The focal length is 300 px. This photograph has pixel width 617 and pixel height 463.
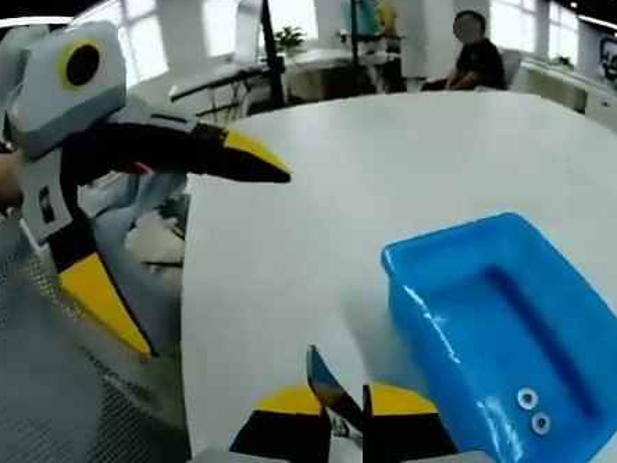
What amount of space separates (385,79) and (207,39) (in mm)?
2627

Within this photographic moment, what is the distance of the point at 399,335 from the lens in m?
0.18

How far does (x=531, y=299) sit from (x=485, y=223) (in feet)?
0.24

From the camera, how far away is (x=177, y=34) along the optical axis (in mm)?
2988

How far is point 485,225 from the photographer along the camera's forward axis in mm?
185

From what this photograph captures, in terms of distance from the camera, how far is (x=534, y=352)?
0.478 feet

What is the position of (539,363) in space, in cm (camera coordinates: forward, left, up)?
(13.8, -15.4, -9.0)

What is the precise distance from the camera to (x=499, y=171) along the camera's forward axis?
342 mm

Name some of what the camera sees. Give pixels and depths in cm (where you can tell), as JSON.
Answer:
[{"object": "container", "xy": [521, 335], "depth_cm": 15.8}, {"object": "mesh chair", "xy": [22, 371]}, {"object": "tweezers", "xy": [323, 374]}]

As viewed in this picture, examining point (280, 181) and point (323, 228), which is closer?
point (280, 181)

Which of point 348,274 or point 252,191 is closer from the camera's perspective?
point 348,274

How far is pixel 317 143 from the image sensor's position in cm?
46.7

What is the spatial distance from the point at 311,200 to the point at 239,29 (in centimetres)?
82.9

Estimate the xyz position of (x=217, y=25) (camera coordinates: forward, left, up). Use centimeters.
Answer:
(307.1, 129.3, 270.5)

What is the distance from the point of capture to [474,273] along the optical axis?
206 millimetres

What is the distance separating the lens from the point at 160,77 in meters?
3.27

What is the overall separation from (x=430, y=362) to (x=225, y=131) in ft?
0.60

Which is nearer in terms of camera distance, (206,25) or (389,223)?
(389,223)
